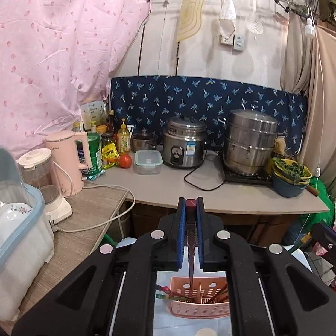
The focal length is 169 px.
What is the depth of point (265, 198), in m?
0.765
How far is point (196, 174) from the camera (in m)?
0.926
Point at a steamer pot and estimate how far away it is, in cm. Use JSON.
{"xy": [252, 141], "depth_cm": 78.5}
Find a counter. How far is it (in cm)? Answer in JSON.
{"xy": [217, 196], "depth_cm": 75.1}
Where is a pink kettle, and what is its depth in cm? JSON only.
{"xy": [67, 158], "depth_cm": 51.2}
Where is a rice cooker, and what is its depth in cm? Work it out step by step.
Position in the image: (184, 144)
Edges: (163, 141), (204, 146)
Apparent size = √((204 − 163)² + (146 − 141)²) = 41 px
Real size ≈ 23.1 cm
Depth = focal length × real size / apparent size = 169 × 23.1 / 41 = 95.2 cm
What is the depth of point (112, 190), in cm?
65.0
